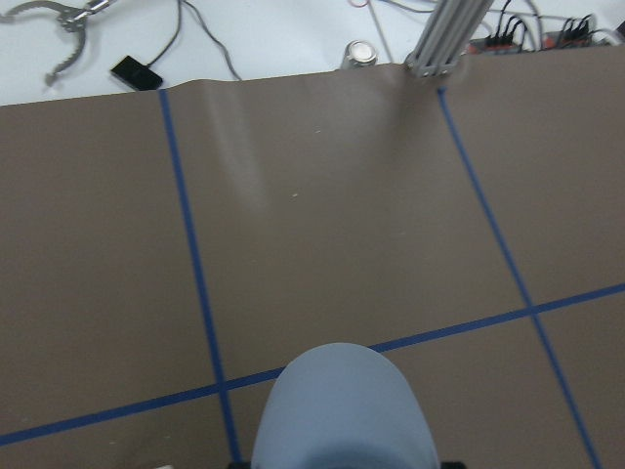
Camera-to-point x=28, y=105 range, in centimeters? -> 58.2 centimetres
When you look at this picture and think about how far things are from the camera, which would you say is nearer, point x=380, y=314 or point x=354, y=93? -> point x=380, y=314
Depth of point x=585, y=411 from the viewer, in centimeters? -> 49.3 centimetres
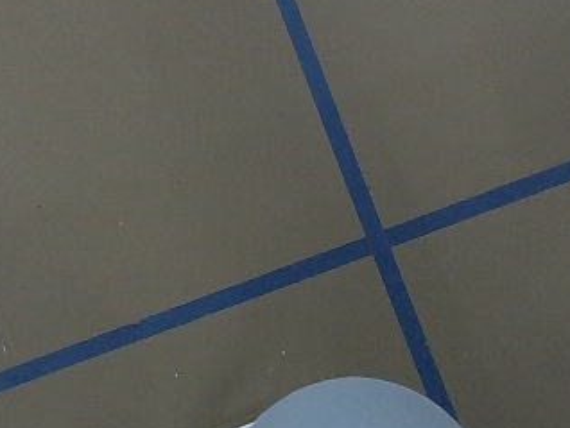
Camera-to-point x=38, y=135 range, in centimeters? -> 44.7 centimetres
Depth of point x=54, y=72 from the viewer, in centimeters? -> 45.1 centimetres
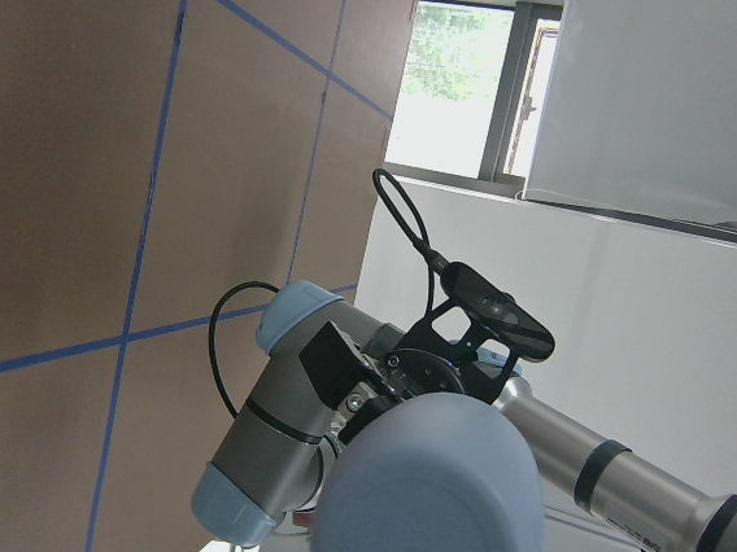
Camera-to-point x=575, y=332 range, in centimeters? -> 241.8 centimetres
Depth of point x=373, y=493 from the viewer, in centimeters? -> 24.8 centimetres
